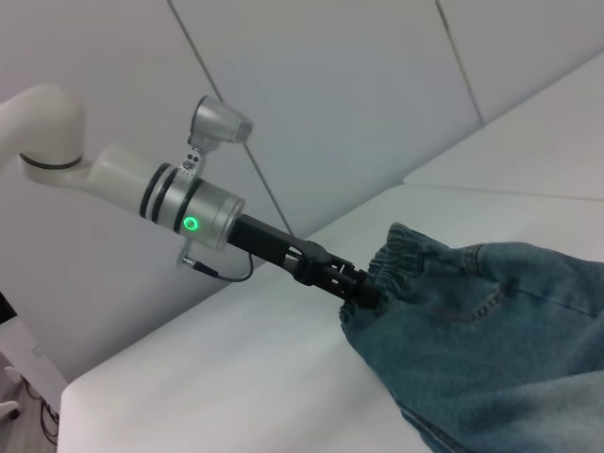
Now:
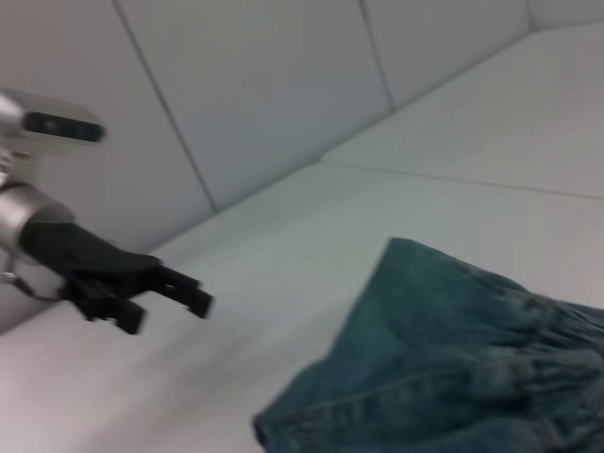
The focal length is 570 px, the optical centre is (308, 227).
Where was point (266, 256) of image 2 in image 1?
hidden
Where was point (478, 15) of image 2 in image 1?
[578, 14]
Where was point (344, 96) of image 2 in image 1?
[430, 112]
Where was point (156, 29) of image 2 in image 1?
[228, 55]
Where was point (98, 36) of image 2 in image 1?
[171, 66]
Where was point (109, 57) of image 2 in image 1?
[182, 87]
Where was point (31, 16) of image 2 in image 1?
[104, 50]
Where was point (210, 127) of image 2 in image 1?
[287, 153]
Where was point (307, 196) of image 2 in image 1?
[391, 222]
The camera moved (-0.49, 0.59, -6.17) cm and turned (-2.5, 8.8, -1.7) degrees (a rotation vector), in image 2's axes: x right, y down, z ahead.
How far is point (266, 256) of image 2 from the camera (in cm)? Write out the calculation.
Match in image 1: hidden, so can't triangulate
Depth ~ 68.6 cm
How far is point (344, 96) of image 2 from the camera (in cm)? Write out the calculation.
Match in image 1: (430, 112)
Lens distortion: small
With the camera's turn undone = (430, 112) rotated by (2.5, -8.8, 1.7) degrees = (345, 91)
Parallax in y = 91 - 96 = -5 px, too small to triangulate
Depth ~ 93.1 cm
